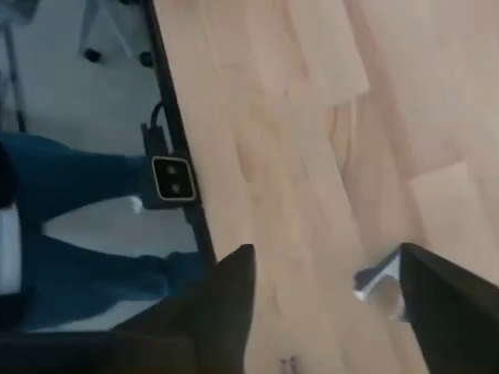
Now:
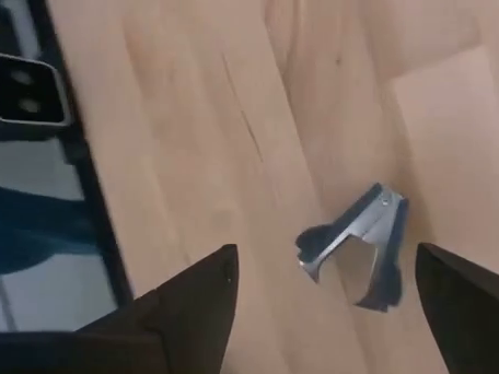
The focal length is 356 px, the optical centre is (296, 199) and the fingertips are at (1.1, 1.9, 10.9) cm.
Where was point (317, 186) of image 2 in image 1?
[363, 243]
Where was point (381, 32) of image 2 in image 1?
[402, 150]
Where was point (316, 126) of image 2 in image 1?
[363, 206]
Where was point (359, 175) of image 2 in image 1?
[390, 237]
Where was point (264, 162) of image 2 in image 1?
[328, 228]
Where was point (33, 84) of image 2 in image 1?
[176, 174]
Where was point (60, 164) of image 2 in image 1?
[185, 225]
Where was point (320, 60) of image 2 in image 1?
[365, 165]
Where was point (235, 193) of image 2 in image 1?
[308, 247]
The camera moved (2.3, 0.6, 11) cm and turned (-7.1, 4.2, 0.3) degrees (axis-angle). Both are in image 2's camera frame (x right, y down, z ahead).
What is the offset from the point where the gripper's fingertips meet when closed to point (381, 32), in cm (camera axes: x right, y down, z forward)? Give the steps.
Match in image 1: (402, 150)
Lens distortion: small
With the camera's turn undone = (402, 150) rotated by (7.1, -4.2, -0.3) degrees = (376, 105)
Shift in y = 105 - 32 = 73 px
Pixels from centre = 105 - 199 = -94 px
Depth = (focal length × move down - pixels from centre × move ahead) / shift = (356 × 0.6 - (-94) × 11) / 73 = (213.6 - (-1034)) / 73 = 1247.6 / 73 = 17.1 cm
Right of the camera = (x - centre x) × depth / focal length = (381 - 296) × 17.1 / 356 = 4.1 cm
Down from the camera = (y - centre y) × depth / focal length = (32 - 199) × 17.1 / 356 = -8.0 cm
From the fingertips = (right, down, depth) - fingertips = (4.1, -8.0, 17.1) - (1.1, 1.9, 10.9) = (3.0, -9.9, 6.2) cm
Would the fingertips close on that exact spot? no
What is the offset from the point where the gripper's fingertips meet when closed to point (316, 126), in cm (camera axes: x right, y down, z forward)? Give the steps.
Match in image 1: (363, 206)
Lens distortion: small
With the camera's turn undone = (363, 206) rotated by (7.1, -4.2, -0.3) degrees = (336, 162)
Shift in y = 162 - 126 = 36 px
Pixels from centre = 162 - 199 = -37 px
Depth = (focal length × move down - pixels from centre × move ahead) / shift = (356 × 0.6 - (-37) × 11) / 36 = (213.6 - (-407)) / 36 = 620.6 / 36 = 17.2 cm
Right of the camera = (x - centre x) × depth / focal length = (316 - 296) × 17.2 / 356 = 1.0 cm
Down from the camera = (y - centre y) × depth / focal length = (126 - 199) × 17.2 / 356 = -3.5 cm
From the fingertips = (right, down, depth) - fingertips = (1.0, -3.5, 17.2) - (1.1, 1.9, 10.9) = (-0.1, -5.4, 6.3) cm
Would the fingertips close on that exact spot? no
